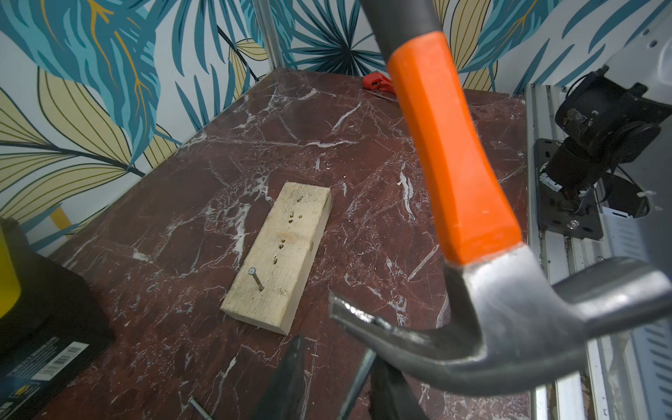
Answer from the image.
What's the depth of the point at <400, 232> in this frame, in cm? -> 36.3 centimeters
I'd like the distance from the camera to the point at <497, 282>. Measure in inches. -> 2.9 inches
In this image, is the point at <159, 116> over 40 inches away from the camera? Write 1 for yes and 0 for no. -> 0
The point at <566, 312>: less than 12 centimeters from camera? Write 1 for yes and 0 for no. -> 1
